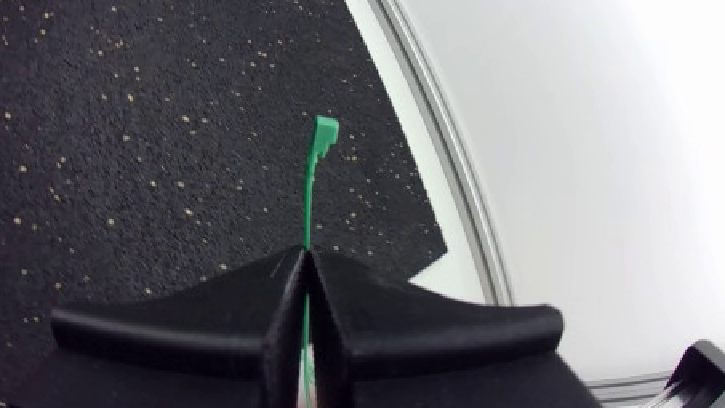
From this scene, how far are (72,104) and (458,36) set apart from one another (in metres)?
0.555

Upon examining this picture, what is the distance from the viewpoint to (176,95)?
30.8cm

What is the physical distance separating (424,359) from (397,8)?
0.643 m

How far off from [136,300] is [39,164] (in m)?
0.143

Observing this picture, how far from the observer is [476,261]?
597 mm

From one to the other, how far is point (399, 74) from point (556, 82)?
0.845 feet

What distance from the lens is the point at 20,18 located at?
0.197 m

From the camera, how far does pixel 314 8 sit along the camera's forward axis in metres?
0.462

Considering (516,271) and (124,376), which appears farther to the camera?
(516,271)

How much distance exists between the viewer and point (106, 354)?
0.036m

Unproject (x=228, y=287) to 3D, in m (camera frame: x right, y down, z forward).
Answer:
(-0.025, 0.016, 0.064)

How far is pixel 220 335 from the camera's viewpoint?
3.9cm

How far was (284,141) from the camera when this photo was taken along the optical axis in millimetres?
382

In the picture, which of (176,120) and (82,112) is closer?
(82,112)

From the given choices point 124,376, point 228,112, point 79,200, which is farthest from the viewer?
point 228,112

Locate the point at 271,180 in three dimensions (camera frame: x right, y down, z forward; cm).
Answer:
(-9.2, -2.4, 36.2)

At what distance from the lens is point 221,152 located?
1.085 ft

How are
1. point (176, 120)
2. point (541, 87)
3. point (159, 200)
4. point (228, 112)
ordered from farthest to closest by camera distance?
point (541, 87), point (228, 112), point (176, 120), point (159, 200)

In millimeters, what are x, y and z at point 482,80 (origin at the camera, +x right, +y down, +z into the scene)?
(200, -192, 545)

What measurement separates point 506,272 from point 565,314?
139 mm

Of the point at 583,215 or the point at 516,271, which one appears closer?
the point at 583,215

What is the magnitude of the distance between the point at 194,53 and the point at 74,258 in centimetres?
23.9

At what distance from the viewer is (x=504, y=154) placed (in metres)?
0.559
